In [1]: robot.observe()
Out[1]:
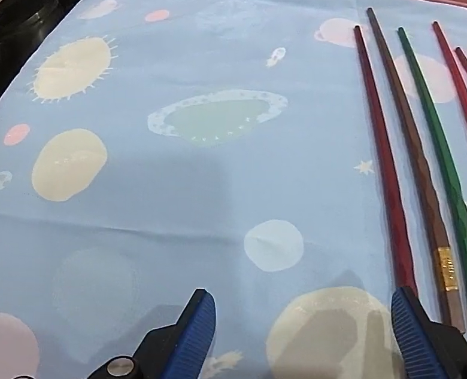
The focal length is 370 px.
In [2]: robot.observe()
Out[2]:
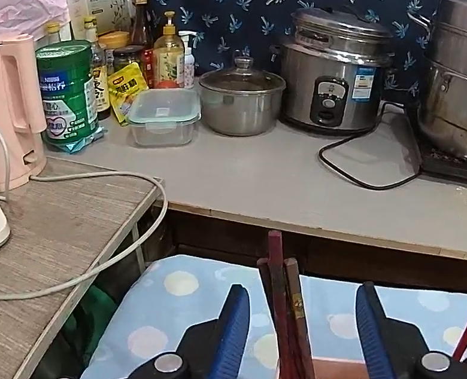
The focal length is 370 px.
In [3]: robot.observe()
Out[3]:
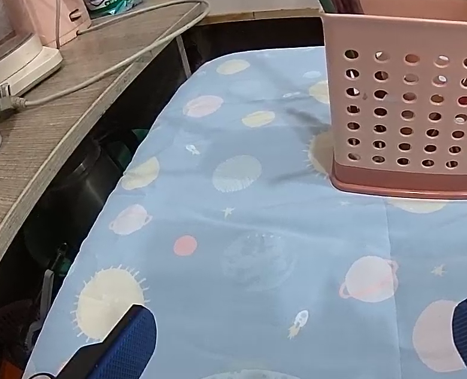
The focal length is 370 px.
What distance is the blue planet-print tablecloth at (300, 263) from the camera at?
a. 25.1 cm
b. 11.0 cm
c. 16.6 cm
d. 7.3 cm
a
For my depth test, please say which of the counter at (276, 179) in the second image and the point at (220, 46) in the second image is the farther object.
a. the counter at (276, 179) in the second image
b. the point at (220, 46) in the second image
b
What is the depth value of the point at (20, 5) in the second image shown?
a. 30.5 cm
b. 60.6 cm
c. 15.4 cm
b
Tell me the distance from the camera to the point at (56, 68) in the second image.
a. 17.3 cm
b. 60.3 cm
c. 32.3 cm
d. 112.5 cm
b
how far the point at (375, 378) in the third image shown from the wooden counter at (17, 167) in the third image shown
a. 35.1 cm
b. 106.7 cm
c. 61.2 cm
a
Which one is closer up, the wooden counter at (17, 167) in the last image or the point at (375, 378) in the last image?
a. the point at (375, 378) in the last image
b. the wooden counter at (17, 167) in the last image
a
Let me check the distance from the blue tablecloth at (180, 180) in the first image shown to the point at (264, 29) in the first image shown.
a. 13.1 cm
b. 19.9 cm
a
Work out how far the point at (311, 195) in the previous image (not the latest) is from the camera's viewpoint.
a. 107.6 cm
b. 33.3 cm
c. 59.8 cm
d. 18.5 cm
c
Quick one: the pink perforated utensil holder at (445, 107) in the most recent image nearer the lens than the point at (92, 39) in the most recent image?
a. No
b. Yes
b
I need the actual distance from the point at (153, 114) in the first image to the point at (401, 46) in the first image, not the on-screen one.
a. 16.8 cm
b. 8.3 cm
a
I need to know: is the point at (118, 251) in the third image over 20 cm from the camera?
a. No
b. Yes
b
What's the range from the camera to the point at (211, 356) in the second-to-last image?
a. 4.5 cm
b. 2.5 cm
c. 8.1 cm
c
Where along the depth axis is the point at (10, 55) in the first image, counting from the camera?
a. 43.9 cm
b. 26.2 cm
a
